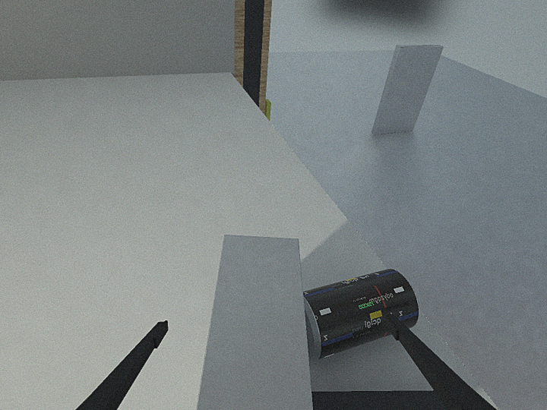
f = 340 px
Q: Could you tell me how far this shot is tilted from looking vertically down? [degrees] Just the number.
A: 51
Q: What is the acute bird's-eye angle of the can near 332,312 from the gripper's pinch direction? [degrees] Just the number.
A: 19
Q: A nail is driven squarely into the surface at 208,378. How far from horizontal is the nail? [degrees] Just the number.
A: 90
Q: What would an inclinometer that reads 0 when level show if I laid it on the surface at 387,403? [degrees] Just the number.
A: 0
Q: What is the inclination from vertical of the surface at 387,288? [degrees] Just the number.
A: 83
